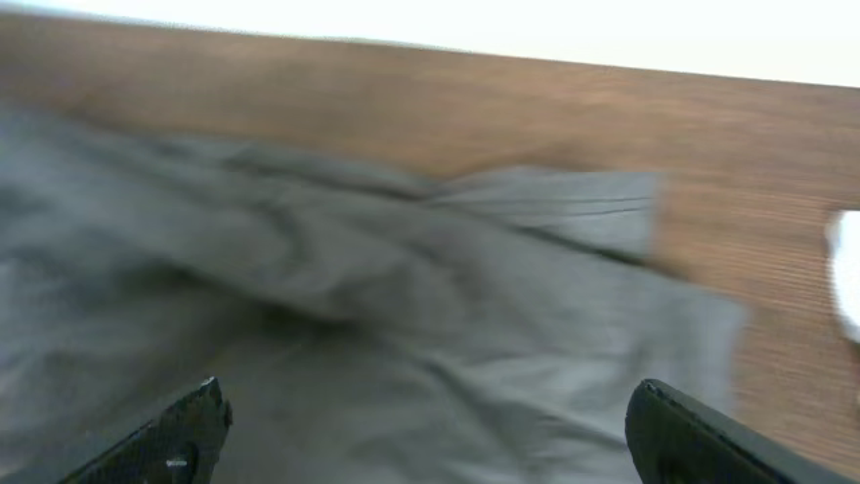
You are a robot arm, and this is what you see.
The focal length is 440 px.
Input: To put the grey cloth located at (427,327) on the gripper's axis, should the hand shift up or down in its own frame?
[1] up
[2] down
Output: 2
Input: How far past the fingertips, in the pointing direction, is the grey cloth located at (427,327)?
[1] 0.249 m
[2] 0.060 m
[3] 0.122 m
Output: 3
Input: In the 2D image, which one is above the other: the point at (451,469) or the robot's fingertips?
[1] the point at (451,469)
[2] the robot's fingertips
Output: 2
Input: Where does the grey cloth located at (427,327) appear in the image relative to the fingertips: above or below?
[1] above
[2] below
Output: 1
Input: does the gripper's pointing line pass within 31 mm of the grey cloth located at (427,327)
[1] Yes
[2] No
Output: 2
